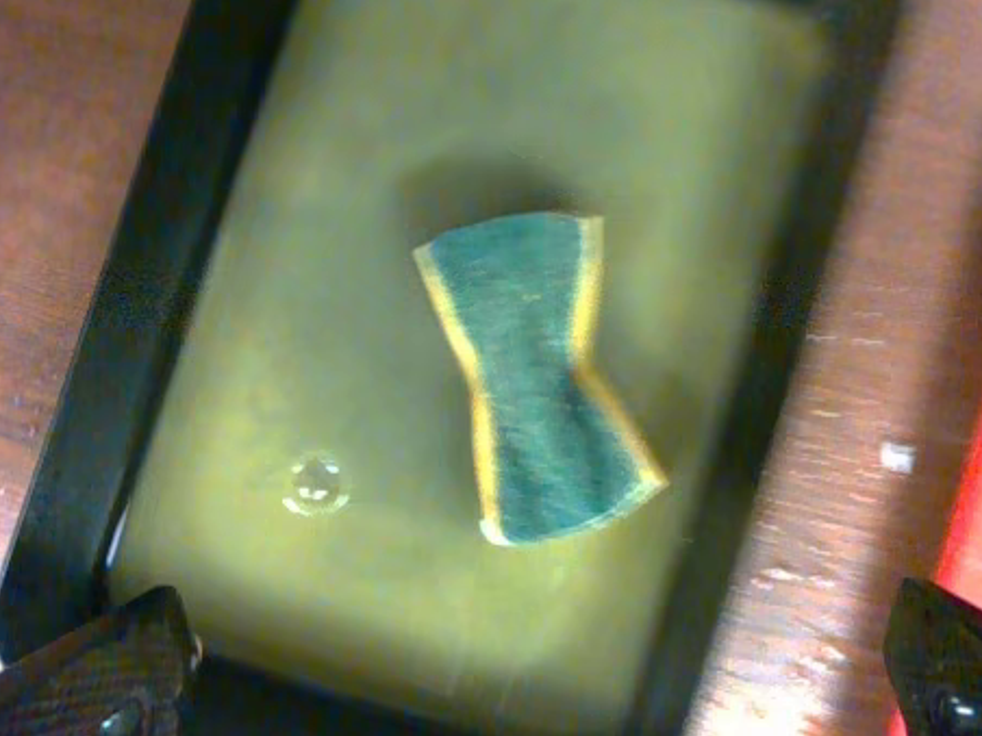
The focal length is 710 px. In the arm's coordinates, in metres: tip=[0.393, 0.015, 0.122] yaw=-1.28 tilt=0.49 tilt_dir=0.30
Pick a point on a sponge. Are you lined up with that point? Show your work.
Sponge: at (570, 472)
Where the gripper would land: (543, 507)
Offset right in the image ≈ 0.007 m
Offset up in the image ≈ 0.010 m
Image right, in the arm's axes = (cos(yaw), sin(yaw)) = (cos(-1.28), sin(-1.28)) = (0.287, -0.958)
Image up, in the arm's axes = (-sin(yaw), cos(yaw)) = (0.958, 0.287)
Move = offset right * image right + offset up * image up = 0.007 * (0.287, -0.958) + 0.010 * (0.958, 0.287) = (0.012, -0.004) m
New position = tip + move = (0.393, 0.015) + (0.012, -0.004) = (0.405, 0.011) m
Length of the move = sqrt(0.012^2 + (-0.004)^2) = 0.013 m
Lined up (within 0.02 m)? 0.013 < 0.02, so yes
